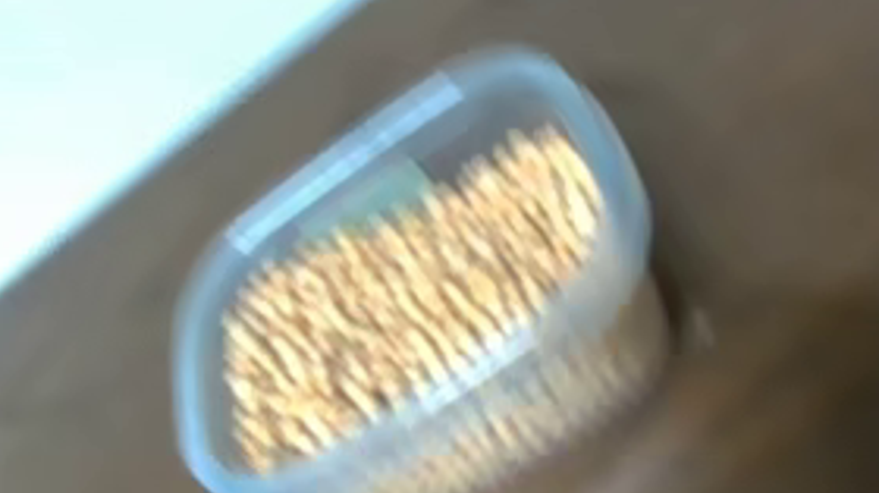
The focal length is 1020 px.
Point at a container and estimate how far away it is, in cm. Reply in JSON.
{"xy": [554, 375], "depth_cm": 28.5}
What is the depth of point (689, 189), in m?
0.355
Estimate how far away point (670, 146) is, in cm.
37.0
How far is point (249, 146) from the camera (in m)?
0.539
